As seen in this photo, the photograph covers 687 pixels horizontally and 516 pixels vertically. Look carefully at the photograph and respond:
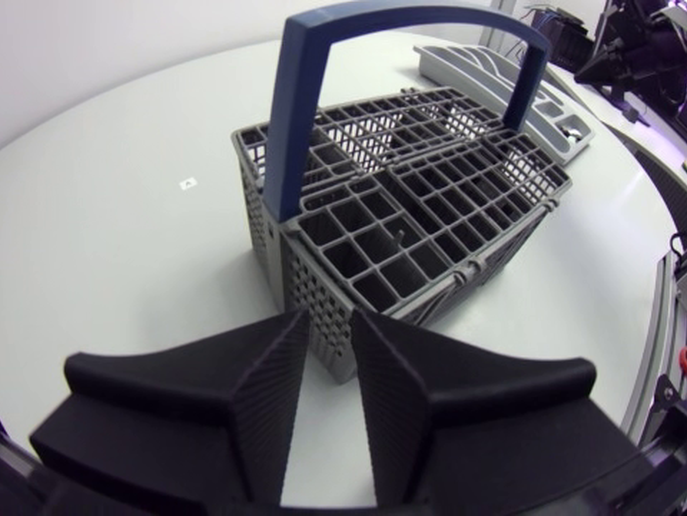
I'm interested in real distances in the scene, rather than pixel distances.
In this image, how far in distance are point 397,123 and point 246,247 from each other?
0.543ft

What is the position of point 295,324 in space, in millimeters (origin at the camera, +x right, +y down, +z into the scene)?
(-13, 19, 88)

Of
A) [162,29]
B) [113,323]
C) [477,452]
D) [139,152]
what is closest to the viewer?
[477,452]

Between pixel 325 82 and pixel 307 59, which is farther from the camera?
pixel 325 82

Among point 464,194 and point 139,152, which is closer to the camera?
point 464,194

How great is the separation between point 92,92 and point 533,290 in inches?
30.14

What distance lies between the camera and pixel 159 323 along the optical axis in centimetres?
22.7

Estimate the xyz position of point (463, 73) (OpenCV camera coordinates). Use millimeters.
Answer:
(214, -317, 475)

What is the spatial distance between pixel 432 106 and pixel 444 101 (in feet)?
0.05

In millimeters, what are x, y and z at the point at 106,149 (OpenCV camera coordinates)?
(-320, -141, 335)

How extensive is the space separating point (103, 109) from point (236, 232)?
387 millimetres

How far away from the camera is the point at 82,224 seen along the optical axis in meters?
0.27

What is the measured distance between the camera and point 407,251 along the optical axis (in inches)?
5.62

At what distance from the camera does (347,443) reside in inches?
7.82

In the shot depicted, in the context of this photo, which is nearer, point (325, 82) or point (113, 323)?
point (113, 323)

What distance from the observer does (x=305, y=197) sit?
0.15 metres

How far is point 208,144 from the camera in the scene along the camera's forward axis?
35.9 centimetres

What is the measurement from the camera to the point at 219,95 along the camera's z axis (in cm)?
43.1

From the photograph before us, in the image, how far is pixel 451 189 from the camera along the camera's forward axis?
0.586 ft

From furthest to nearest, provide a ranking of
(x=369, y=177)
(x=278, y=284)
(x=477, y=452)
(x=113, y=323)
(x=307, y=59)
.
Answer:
(x=113, y=323) → (x=278, y=284) → (x=369, y=177) → (x=307, y=59) → (x=477, y=452)

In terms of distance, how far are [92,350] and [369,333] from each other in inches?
9.70

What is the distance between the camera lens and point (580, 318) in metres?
0.28

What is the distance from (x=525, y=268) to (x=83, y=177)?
53.3 cm
